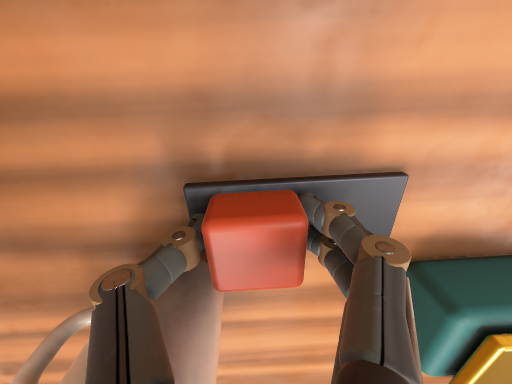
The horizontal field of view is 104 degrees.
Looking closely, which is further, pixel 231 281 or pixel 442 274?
pixel 442 274

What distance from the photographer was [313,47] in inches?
3.63

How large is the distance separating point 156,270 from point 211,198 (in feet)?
0.139

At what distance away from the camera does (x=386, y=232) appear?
0.133 metres

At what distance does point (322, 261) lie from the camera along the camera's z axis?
0.344ft

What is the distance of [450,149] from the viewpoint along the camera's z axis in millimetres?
116

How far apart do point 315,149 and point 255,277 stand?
0.246ft

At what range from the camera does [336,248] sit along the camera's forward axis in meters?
0.097

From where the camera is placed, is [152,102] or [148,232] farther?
[148,232]

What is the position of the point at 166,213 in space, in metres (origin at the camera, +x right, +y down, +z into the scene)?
(-0.057, 0.014, 0.128)

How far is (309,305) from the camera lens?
174 mm

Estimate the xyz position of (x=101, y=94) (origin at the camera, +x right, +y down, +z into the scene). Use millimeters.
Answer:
(-74, -47, 97)

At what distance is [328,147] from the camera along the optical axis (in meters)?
0.113

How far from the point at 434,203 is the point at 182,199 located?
0.162 metres

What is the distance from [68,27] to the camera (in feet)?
0.281

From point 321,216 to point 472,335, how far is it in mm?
119

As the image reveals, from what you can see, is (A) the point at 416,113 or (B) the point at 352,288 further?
(A) the point at 416,113

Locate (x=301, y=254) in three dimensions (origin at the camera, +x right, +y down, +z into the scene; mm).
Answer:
(21, 29, 94)

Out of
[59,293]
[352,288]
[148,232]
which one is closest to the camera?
[352,288]

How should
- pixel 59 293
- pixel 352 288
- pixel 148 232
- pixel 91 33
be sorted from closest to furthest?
pixel 352 288 → pixel 91 33 → pixel 148 232 → pixel 59 293

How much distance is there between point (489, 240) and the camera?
0.488ft

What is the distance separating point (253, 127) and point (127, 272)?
0.085 m

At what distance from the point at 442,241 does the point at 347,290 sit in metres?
0.117
